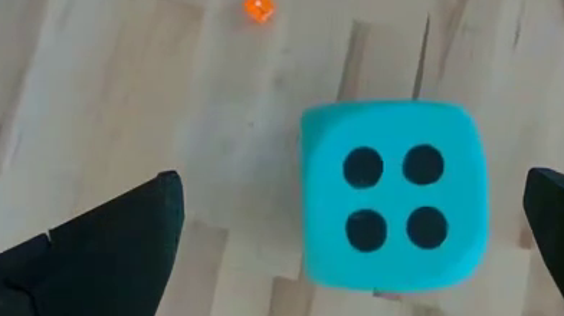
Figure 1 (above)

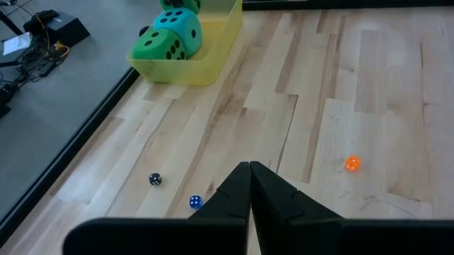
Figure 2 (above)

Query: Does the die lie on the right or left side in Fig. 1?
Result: right
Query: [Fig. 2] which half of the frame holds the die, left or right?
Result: left
